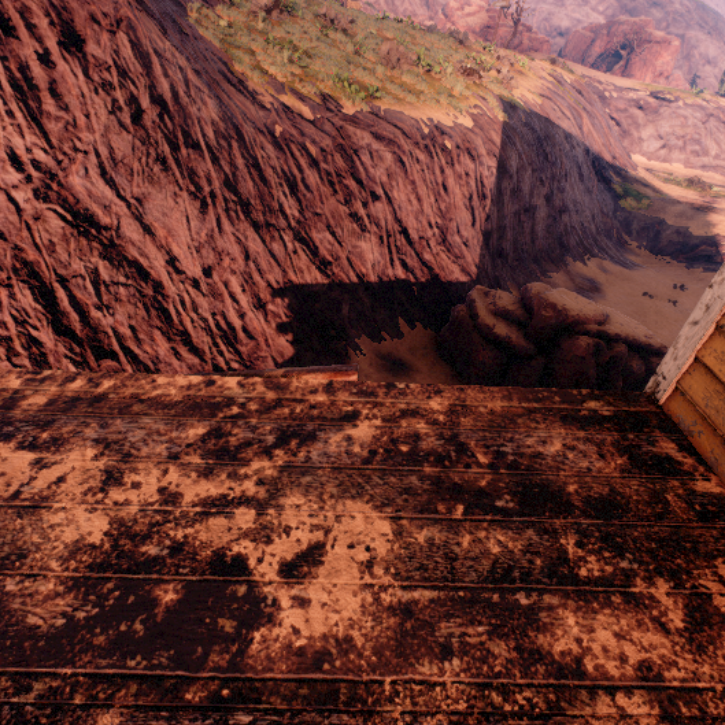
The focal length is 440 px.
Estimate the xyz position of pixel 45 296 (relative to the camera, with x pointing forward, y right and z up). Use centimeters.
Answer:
(692, -478, 100)

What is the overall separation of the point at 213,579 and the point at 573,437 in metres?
1.98

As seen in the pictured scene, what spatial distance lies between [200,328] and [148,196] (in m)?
2.39

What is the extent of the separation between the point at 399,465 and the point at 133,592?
1259 millimetres

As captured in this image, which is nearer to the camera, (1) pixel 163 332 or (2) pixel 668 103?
(1) pixel 163 332

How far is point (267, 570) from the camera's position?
72.4 inches

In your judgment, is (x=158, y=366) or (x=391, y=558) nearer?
(x=391, y=558)

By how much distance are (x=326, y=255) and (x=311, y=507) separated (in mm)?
8596

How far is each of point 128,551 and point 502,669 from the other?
155cm

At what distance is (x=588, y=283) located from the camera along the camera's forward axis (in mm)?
15935

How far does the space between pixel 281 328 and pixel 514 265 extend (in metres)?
9.11

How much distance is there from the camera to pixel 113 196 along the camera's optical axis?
7440 mm

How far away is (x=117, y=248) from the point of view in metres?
7.48

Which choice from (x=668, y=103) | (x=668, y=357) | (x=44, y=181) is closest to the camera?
(x=668, y=357)

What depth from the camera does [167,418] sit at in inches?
102

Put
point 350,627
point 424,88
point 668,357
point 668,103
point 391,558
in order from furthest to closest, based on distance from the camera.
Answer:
point 668,103
point 424,88
point 668,357
point 391,558
point 350,627

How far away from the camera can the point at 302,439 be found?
2.45 m

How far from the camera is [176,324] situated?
8001 mm

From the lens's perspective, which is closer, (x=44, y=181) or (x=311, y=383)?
(x=311, y=383)

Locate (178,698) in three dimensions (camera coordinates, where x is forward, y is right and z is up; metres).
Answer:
(1.49, -0.60, -1.10)

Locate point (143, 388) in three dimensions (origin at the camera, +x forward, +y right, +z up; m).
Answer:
(2.82, -1.36, -0.16)

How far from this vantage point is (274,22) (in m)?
14.0

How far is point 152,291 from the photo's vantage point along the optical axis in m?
7.83
